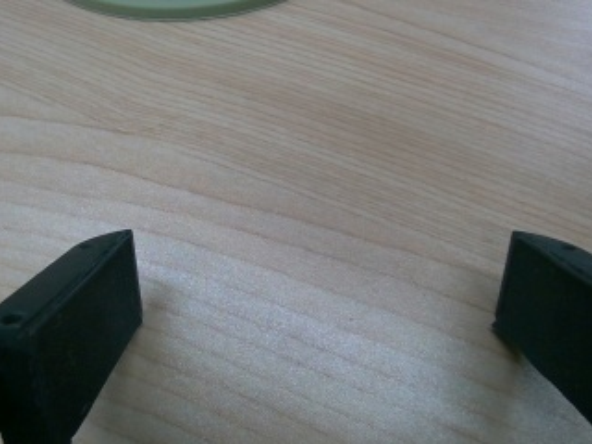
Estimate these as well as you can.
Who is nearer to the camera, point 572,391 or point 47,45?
Point 572,391
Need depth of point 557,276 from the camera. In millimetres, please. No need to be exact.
72 millimetres
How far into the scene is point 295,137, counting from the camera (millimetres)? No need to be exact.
124 millimetres
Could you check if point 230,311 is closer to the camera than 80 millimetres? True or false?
False
